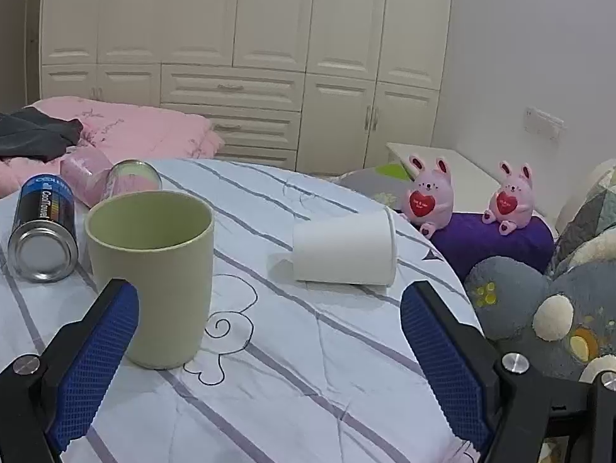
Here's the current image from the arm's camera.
Okay, and how long is the white paper cup at (353,247)?
a) 8.5 centimetres b) 18.3 centimetres c) 84.2 centimetres d) 39.2 centimetres
Answer:
a)
Judging from the image, how far is the striped cloth at (303,444) from the pale green cup at (167,236)?
a) 16.0 centimetres b) 31.7 centimetres
Answer:
a)
how wide would u say the white paper cup at (353,247) is
a) 5.6 centimetres b) 2.4 centimetres c) 3.7 centimetres
Answer:
a)
Which of the pale green cup at (167,236) and the white paper cup at (353,247) is at the greater distance from the camera?
a) the pale green cup b) the white paper cup
Answer:
b)
